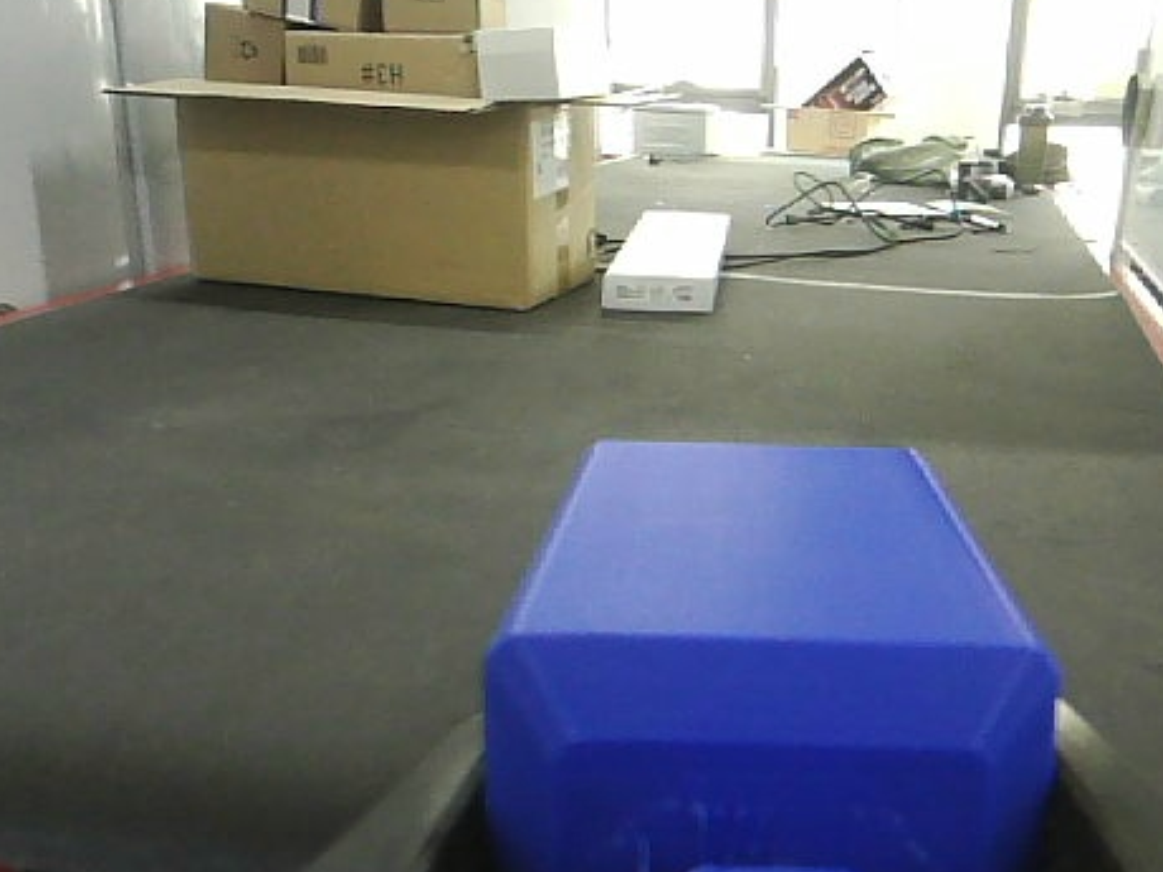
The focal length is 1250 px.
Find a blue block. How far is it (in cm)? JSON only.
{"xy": [754, 607], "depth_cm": 10.4}
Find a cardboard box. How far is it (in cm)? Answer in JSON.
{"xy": [360, 188], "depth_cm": 151.6}
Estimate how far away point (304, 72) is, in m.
1.524
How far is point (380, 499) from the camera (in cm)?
90.9
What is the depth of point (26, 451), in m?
0.981
